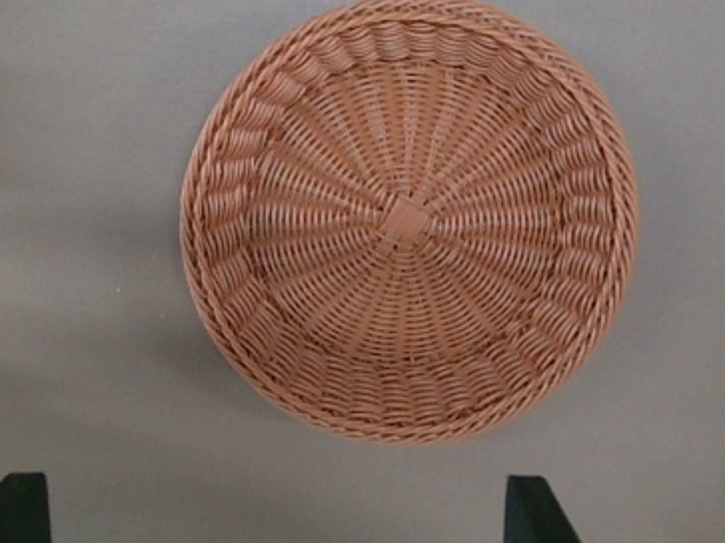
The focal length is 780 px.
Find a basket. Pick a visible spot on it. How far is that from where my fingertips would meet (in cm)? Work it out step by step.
Where the fingertips would meet: at (283, 486), depth ≈ 16.3 cm
Basket: at (408, 198), depth ≈ 53.6 cm
Ahead = object depth - fingertip depth = 53.6 - 16.3 = 37.3 cm
Right of the fingertips ≈ 5.9 cm
Down from the fingertips ≈ -8.0 cm
Total distance = √(ahead² + right² + down²) = √(37.3² + 5.9² + (-8.0)²) = 38.6 cm
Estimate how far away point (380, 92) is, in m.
0.52
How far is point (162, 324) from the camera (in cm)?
56.5
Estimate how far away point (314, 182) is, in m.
0.53
